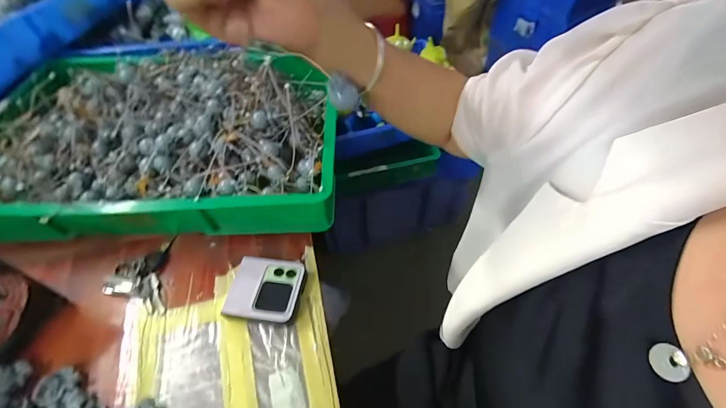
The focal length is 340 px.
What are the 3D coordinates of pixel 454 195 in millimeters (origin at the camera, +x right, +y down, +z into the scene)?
(334, -33, 1234)

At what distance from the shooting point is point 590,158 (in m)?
0.224

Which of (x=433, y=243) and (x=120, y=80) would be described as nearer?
(x=120, y=80)

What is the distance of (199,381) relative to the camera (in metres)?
0.377

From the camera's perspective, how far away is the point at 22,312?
38.8cm

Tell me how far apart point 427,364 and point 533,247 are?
344 millimetres

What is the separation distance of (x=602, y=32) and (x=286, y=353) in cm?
41.2

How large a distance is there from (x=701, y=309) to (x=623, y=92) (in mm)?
130

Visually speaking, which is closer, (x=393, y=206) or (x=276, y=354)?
(x=276, y=354)

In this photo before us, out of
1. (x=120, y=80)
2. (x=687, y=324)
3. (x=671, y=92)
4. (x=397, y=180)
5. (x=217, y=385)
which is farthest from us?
(x=397, y=180)

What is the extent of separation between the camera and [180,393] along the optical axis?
369 mm

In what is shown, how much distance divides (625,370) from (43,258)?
0.677m

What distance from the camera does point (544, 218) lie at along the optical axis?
0.228 m

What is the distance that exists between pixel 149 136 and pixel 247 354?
35.9cm

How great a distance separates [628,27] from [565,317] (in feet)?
0.627

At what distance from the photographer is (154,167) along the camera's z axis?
0.476 m

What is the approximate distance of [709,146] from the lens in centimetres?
15.9

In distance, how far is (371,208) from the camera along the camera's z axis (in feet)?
3.943

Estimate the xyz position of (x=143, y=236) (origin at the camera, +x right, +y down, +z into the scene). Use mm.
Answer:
(-321, 48, 495)

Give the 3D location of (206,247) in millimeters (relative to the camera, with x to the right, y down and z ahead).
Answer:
(-223, 62, 481)

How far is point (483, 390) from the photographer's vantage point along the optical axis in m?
0.315

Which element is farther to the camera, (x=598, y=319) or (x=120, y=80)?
(x=120, y=80)

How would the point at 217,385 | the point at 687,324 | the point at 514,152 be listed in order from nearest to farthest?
the point at 687,324 → the point at 514,152 → the point at 217,385
